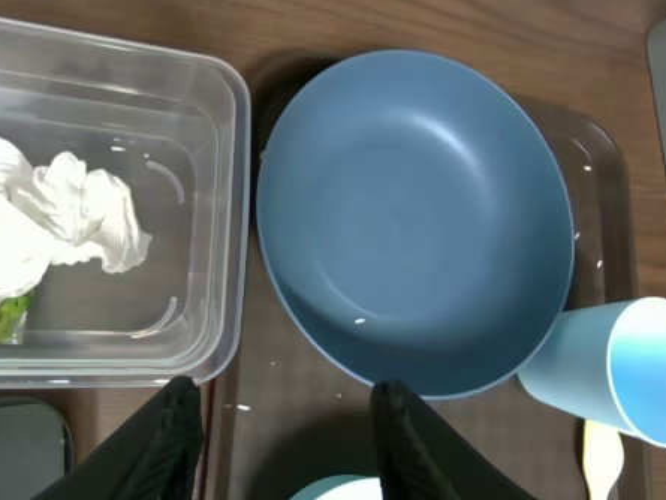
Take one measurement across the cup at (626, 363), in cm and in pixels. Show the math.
Physical size ≈ 7.3 cm
Edge pixels: (604, 423), (651, 298)
Size in the image = √((651 − 604)² + (423 − 298)²) = 134 px
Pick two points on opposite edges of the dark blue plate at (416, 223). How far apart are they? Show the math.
Physical size ≈ 20.0 cm
Edge pixels: (298, 93), (532, 353)
Size in the image = √((532 − 298)² + (353 − 93)²) = 350 px
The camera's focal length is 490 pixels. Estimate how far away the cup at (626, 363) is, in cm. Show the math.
Distance from the camera = focal length × physical size ÷ size in the image = 490 × 7.3 ÷ 134 = 26.7 cm
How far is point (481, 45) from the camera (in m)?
0.374
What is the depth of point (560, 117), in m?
0.369
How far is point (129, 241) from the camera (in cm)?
23.6
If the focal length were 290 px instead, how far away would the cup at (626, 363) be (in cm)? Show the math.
Distance from the camera = focal length × physical size ÷ size in the image = 290 × 7.3 ÷ 134 = 15.8 cm
